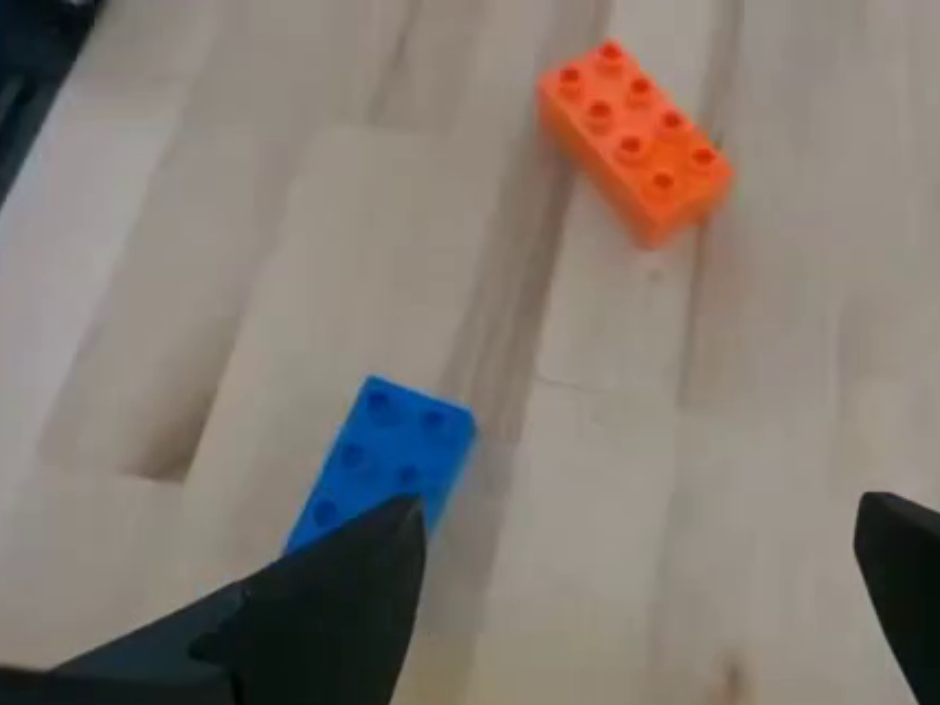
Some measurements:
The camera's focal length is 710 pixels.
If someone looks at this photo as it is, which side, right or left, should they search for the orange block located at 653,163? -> Right
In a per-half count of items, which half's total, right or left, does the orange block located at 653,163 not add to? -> Left
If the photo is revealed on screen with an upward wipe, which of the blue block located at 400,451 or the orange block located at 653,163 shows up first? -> The blue block
